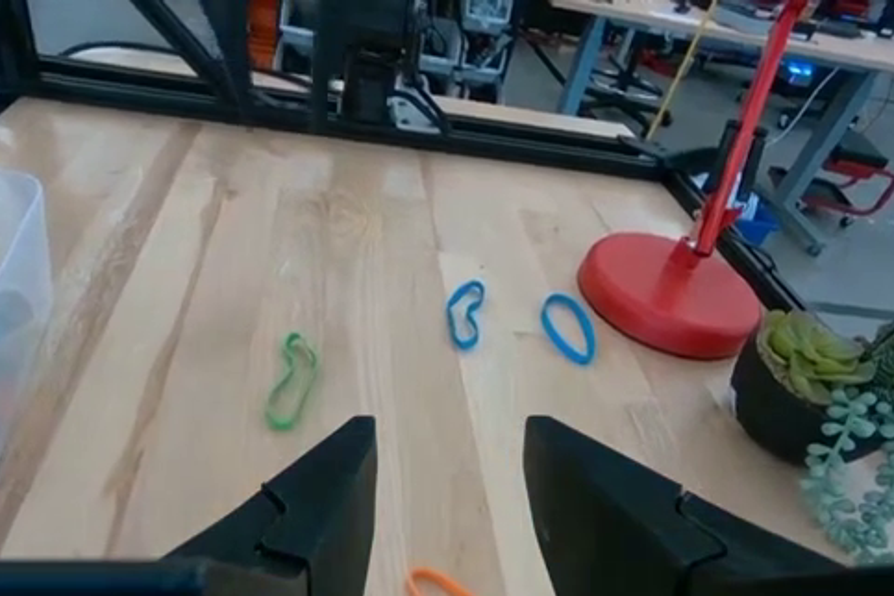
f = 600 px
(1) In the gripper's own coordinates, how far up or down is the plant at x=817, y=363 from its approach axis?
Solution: 0.085 meters down.
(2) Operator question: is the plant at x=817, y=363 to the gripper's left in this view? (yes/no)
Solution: No
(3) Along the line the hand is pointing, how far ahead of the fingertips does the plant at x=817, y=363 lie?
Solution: 0.233 meters forward.
